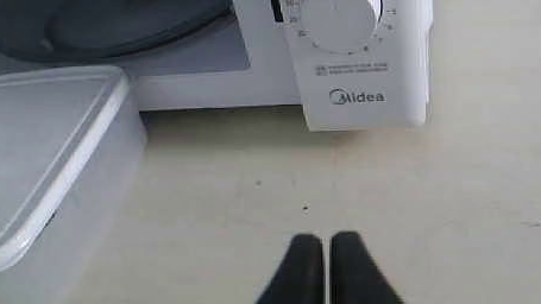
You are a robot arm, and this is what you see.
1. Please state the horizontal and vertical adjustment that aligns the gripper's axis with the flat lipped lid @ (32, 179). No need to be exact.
It's 0.17 m left and 0.08 m down in the gripper's frame.
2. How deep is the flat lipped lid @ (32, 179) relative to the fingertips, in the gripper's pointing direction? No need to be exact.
About 0.21 m.
